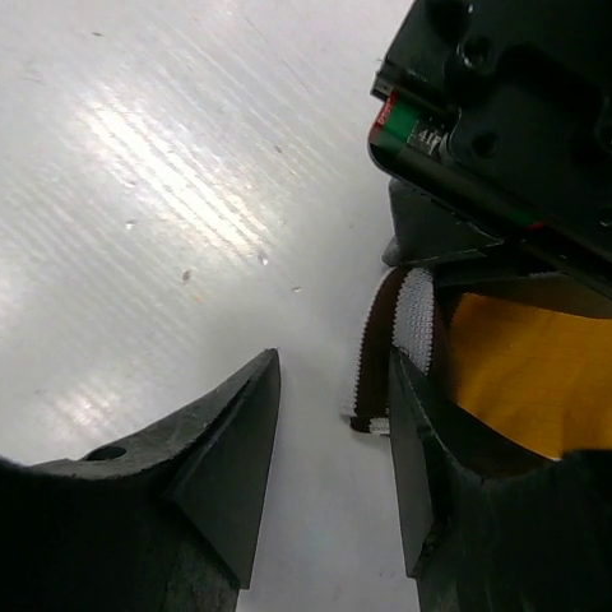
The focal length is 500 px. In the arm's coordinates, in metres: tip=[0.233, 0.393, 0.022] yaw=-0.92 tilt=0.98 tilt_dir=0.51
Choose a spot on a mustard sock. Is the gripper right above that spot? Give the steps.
Mustard sock: pixel (543, 370)
Spot straight below the gripper: (326, 364)
Error right in the image ≈ 0.075 m
Error up in the image ≈ -0.003 m
Image right, in the arm's axes = (cos(yaw), sin(yaw)) = (cos(-0.92), sin(-0.92)) = (0.606, -0.796)
Image up, in the arm's axes = (-sin(yaw), cos(yaw)) = (0.796, 0.606)
Move = error right × image right + error up × image up = 0.075 × (0.606, -0.796) + (-0.003) × (0.796, 0.606) = (0.043, -0.062) m
New position = tip + move = (0.233, 0.393) + (0.043, -0.062) = (0.276, 0.331) m
Distance to move = √(0.043² + (-0.062)²) = 0.075 m
Lined up (within 0.02 m)? 0.075 ≥ 0.02, so no
